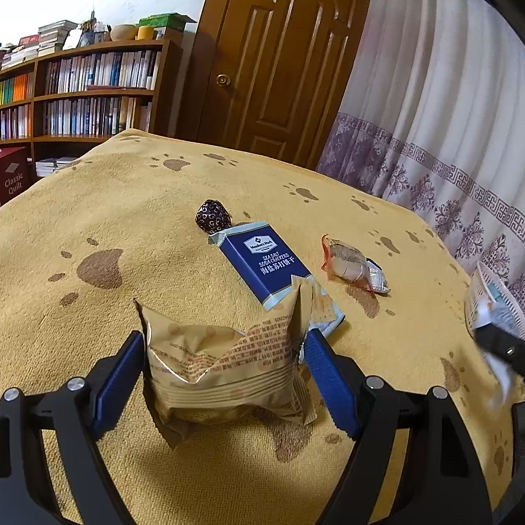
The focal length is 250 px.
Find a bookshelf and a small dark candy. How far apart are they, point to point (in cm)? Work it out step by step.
Bookshelf: at (80, 95), depth ≈ 89.5 cm
Small dark candy: at (213, 217), depth ≈ 23.3 cm
Offset across the image ≈ 112.0 cm
Depth offset = 89.5 − 23.3 = 66.2 cm
Straight-line distance = √(offset across the image² + depth offset²) = √(112.0² + 66.2²) = 130.1 cm
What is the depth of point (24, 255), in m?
0.151
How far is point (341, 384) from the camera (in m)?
0.069
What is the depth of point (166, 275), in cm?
18.8
